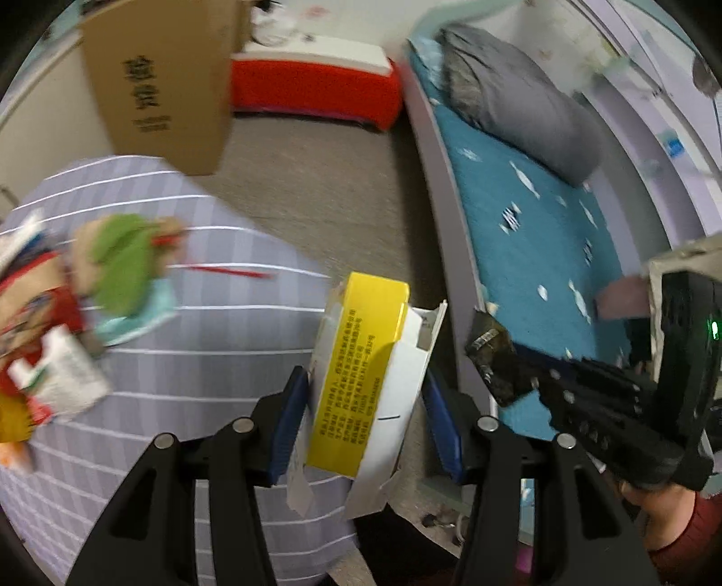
Say the depth of the torn yellow-and-white carton. (Unit: centimeters) A rough figure will do. Use a full sentence. If it isn't there, say "null".
The distance from the camera to the torn yellow-and-white carton is 10 cm.
Point to a red-and-white bench. If it isn't there, say "null".
(315, 85)
Find a teal sheet. Give the pixel, then the depth in centimeters. If it isn't there, say "null".
(541, 252), 76 cm
What is the depth value of the spot at pixel (451, 263) in centimeters? A rough figure will do. Use a full sentence.
Along the camera's viewing axis, the spot at pixel (451, 263) is 77 cm out.
distance from the spot at pixel (409, 202) to the spot at pixel (383, 380) in centimeters? A rough figure will do. Use a full sentence.
The segment joining the spot at pixel (409, 202) and the spot at pixel (383, 380) has a length of 121 cm.
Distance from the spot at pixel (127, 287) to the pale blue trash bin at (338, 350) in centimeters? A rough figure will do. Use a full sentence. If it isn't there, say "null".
null
